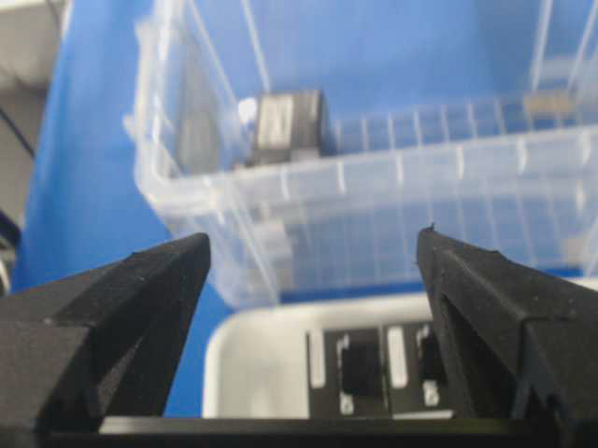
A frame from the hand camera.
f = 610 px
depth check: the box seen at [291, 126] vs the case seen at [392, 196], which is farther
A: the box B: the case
A
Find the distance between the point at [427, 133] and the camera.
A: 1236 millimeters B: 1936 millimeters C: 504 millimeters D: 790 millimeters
C
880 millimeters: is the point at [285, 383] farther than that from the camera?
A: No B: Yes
A
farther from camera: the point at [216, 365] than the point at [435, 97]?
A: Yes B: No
B
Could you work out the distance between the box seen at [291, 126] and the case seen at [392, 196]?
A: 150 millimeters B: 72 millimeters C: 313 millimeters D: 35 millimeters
A
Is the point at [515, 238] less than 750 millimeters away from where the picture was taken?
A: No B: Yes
B
